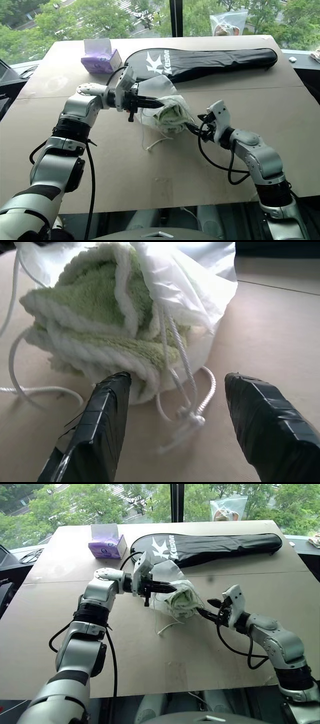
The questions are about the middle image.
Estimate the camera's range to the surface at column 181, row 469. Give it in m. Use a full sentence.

The surface at column 181, row 469 has a depth from the camera of 0.116 metres.

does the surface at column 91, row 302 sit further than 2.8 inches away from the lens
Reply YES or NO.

YES

